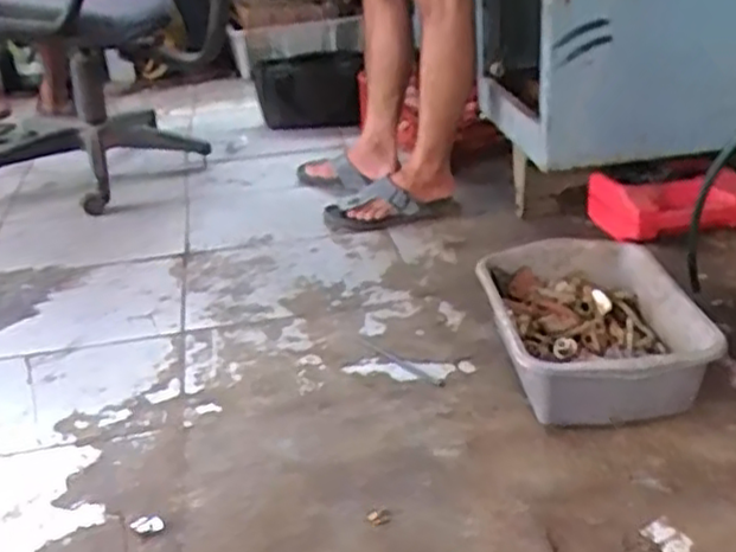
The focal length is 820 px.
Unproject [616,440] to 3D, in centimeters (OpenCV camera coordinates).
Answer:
(30.1, 19.9, 99.4)

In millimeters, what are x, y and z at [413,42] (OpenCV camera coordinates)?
(76, -395, 1384)

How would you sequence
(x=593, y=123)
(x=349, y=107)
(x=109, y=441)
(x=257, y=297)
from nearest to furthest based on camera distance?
1. (x=109, y=441)
2. (x=593, y=123)
3. (x=257, y=297)
4. (x=349, y=107)

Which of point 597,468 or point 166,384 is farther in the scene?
point 166,384

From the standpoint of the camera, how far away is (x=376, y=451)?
3.274 ft

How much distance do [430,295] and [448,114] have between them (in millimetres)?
317

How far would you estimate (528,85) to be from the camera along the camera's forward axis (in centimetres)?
133.6

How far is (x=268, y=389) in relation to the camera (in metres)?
1.131

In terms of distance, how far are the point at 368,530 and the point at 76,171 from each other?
952 millimetres

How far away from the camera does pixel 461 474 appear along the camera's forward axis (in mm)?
979

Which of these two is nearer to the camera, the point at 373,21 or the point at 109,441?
the point at 109,441

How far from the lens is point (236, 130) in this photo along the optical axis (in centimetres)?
174.9

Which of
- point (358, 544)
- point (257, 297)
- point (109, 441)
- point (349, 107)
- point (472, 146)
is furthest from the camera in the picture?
point (349, 107)

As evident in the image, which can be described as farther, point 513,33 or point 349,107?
point 349,107

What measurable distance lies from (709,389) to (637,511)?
0.732ft

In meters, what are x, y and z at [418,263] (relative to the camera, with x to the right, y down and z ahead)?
(0.085, -0.021, 1.374)

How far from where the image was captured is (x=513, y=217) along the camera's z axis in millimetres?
1430

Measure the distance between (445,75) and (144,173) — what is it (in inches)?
26.76

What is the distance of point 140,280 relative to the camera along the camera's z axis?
4.486 feet

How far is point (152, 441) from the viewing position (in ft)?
3.449

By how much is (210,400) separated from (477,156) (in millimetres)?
743

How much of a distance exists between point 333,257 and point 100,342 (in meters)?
0.410

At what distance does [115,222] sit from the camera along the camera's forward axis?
4.897 feet
